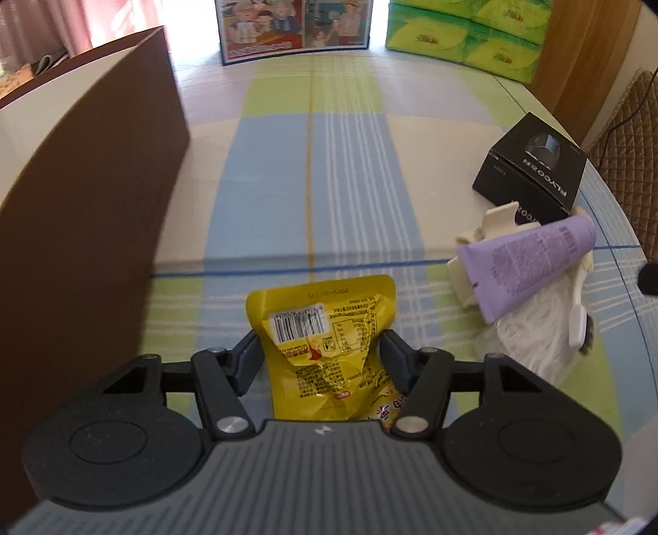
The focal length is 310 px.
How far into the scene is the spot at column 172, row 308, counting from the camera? ~17.1 cm.
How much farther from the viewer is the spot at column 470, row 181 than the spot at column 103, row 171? ~11.4 cm.
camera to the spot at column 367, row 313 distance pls ~13.1 cm.
